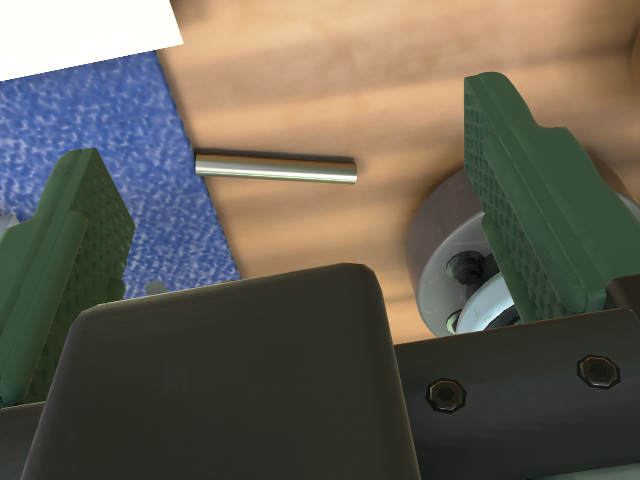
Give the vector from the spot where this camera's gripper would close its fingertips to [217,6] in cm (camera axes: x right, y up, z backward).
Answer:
(-4.5, 10.0, -14.8)

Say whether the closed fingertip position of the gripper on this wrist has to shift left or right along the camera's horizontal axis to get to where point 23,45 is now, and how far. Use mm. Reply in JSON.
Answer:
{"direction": "left", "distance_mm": 138}

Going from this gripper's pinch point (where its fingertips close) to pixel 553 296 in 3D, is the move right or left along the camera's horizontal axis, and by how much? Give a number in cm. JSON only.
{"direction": "right", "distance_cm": 5.1}

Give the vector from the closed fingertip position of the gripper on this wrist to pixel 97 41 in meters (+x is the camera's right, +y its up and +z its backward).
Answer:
(-0.102, 0.077, -0.133)

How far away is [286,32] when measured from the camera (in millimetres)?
317

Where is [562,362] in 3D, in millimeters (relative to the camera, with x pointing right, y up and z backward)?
(29, -15, -69)

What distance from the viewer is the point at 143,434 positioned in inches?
1.81

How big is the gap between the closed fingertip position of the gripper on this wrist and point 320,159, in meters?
0.218

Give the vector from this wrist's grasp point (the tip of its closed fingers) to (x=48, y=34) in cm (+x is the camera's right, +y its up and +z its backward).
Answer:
(-12.5, 7.9, -12.9)

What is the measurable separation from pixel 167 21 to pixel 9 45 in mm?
80

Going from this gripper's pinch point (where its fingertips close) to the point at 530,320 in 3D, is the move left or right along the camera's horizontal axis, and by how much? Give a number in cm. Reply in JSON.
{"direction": "right", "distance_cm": 5.1}

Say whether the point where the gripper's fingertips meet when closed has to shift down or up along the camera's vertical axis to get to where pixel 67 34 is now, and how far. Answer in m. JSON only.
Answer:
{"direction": "up", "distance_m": 0.079}

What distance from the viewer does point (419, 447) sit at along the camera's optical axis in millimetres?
64

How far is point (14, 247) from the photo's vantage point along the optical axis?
12.1cm

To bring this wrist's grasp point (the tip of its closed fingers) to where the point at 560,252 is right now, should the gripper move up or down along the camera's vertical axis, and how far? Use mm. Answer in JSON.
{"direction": "down", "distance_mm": 25}

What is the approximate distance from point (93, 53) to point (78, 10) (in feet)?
0.071

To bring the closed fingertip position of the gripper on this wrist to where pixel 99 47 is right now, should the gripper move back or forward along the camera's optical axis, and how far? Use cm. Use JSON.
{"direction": "forward", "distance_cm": 13.5}

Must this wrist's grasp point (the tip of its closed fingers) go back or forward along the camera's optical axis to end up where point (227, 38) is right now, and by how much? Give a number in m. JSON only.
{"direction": "forward", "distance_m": 0.160}

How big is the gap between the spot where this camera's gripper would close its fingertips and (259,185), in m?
0.228

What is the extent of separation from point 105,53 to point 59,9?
0.091 ft
